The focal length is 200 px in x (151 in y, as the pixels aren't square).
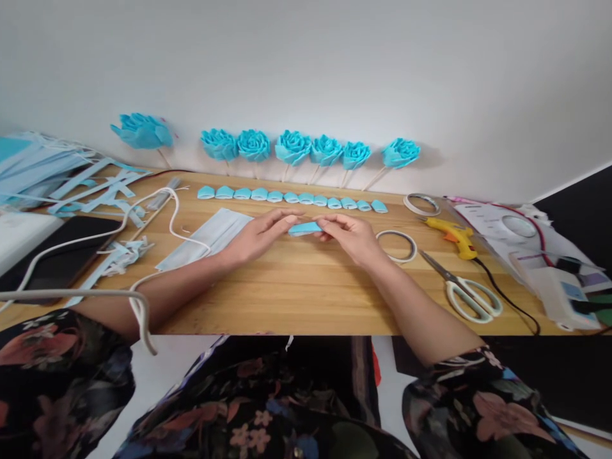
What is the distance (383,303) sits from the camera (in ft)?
1.032

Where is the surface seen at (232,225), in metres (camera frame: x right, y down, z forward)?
(-0.132, -0.011, 0.360)

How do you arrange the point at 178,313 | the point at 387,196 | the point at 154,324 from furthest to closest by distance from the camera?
the point at 387,196
the point at 178,313
the point at 154,324

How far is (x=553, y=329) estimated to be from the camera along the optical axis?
0.352 m

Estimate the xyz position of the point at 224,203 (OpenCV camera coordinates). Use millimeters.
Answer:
(-160, -68, 390)

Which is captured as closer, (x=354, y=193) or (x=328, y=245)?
(x=328, y=245)

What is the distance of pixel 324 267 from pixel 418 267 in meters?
0.181

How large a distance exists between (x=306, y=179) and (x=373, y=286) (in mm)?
333

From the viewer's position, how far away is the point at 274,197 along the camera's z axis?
0.421 meters

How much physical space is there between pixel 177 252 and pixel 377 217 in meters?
0.397

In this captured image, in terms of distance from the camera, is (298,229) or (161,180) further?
(161,180)

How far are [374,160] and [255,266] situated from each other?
37.2 centimetres

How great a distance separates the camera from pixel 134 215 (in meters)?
0.334

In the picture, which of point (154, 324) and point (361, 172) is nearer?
point (154, 324)

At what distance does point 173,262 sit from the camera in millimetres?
300

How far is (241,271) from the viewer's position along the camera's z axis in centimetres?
31.1

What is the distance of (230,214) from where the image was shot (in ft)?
1.224

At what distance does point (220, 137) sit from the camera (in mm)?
339

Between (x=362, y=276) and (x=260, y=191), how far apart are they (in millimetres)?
299

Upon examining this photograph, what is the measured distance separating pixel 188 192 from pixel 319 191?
0.275 m

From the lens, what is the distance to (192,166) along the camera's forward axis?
0.433m

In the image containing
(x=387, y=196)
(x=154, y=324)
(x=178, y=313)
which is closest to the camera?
(x=154, y=324)

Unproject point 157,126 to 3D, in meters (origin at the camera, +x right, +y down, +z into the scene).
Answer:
(-0.233, -0.213, 0.309)
